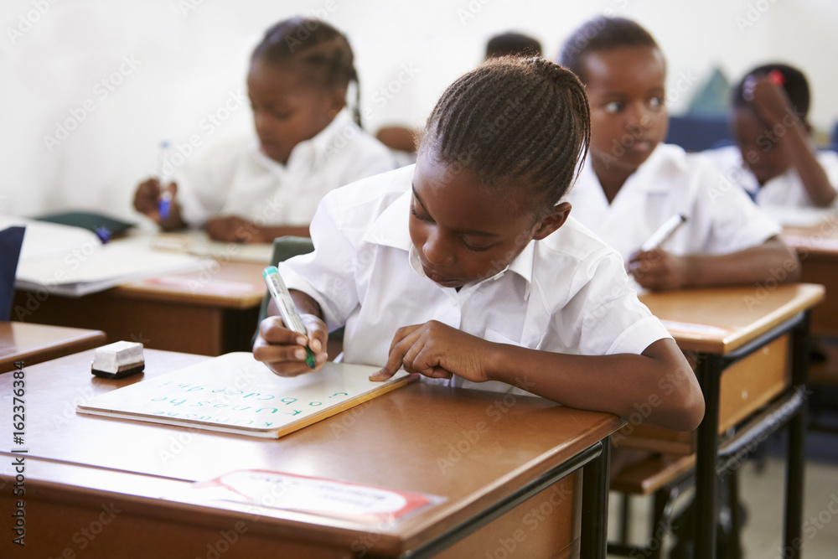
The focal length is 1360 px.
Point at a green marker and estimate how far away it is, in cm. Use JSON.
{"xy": [287, 307], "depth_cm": 135.7}
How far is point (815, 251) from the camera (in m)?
2.28
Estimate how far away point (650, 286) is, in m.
1.90
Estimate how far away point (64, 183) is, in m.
2.55
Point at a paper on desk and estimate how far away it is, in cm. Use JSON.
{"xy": [315, 494], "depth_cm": 107.7}
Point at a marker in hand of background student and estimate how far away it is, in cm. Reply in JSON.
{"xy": [654, 243], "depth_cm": 190.0}
